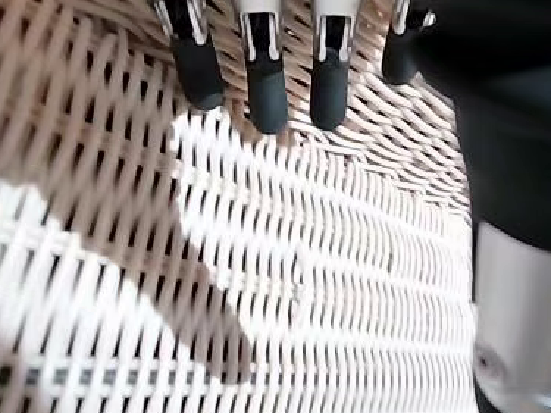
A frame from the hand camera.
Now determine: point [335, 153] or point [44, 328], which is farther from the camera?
Point [335, 153]
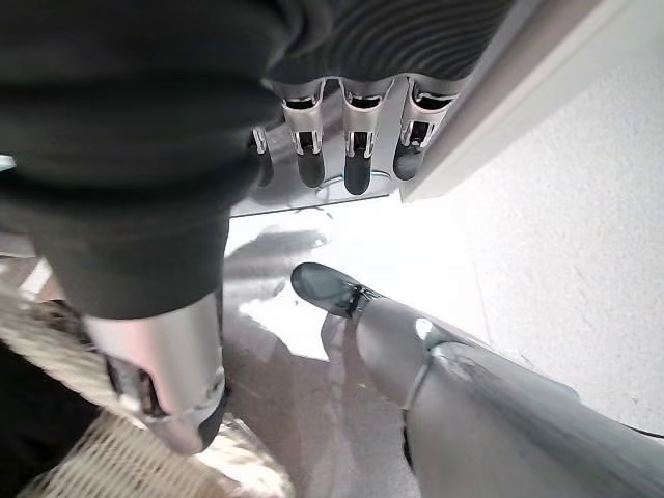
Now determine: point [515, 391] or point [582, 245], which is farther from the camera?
Point [582, 245]
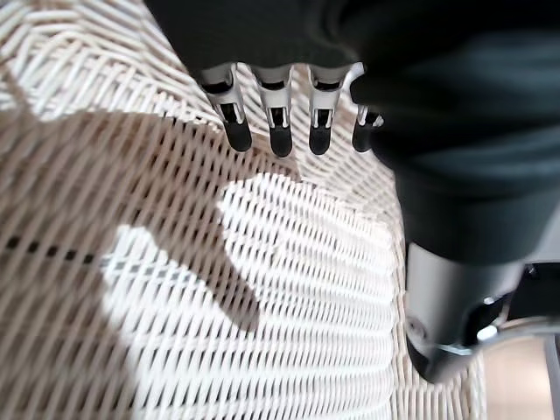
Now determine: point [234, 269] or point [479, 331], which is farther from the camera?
Point [234, 269]
